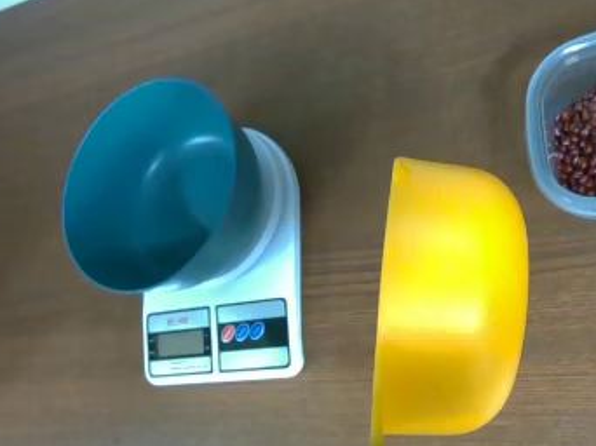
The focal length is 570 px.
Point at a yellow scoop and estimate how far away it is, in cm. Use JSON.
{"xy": [453, 248], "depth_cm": 10.1}
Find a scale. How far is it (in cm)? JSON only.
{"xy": [222, 326], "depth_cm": 47.0}
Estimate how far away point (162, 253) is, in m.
0.48
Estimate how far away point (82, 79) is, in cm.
63.1
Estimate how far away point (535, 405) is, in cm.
38.7
